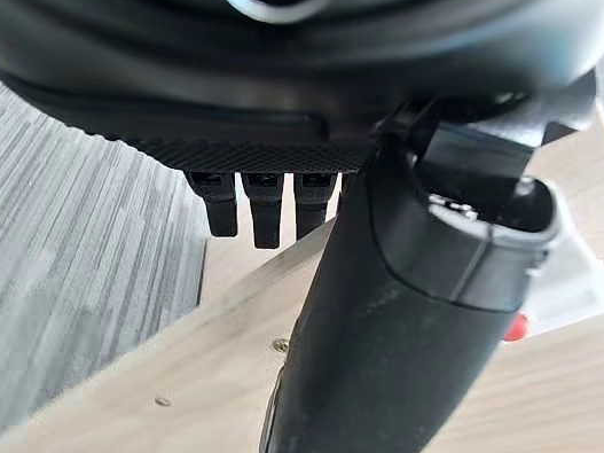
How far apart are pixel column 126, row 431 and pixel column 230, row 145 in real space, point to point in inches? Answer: 8.8 inches
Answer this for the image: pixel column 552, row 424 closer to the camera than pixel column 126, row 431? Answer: yep
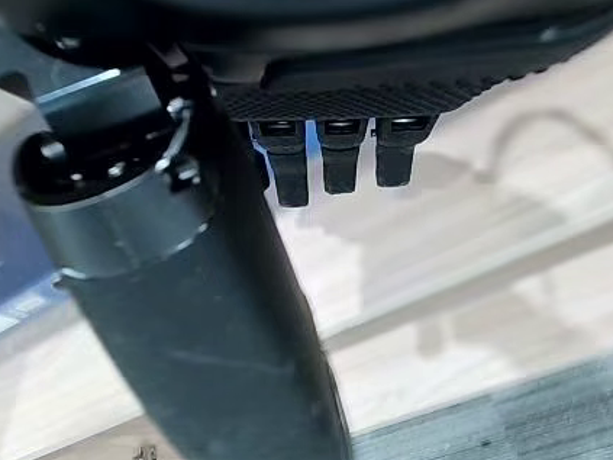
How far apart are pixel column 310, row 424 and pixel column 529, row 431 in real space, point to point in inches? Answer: 24.2 inches
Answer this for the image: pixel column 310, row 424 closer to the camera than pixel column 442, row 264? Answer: yep
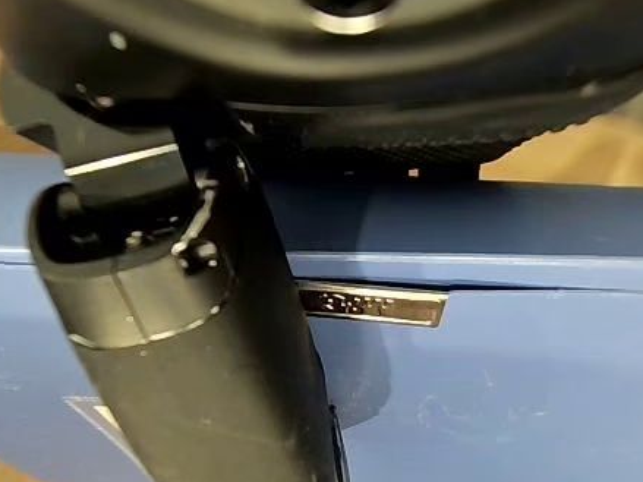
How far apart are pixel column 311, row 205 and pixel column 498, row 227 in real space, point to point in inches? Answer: 1.4 inches
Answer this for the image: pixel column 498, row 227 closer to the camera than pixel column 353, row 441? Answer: yep
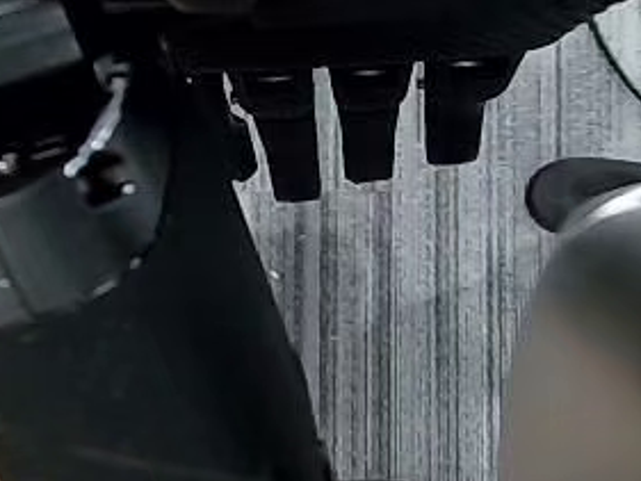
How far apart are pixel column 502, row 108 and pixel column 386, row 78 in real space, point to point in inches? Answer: 19.5 inches
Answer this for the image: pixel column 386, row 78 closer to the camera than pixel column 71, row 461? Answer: nope
